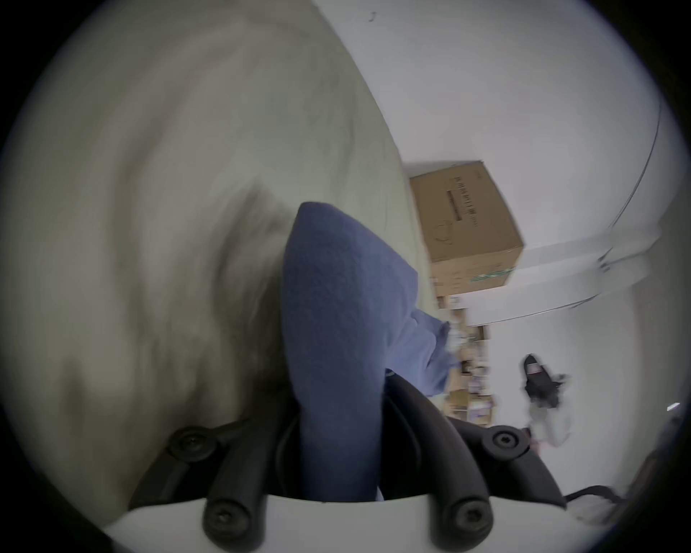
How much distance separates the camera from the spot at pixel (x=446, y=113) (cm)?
70.6 cm
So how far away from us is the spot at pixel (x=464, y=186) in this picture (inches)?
36.4 in
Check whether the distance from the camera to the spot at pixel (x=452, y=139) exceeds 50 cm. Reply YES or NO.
YES
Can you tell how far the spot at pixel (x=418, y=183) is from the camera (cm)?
108.0 cm
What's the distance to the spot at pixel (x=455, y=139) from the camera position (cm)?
83.4 cm
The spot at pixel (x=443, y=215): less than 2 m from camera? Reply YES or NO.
YES
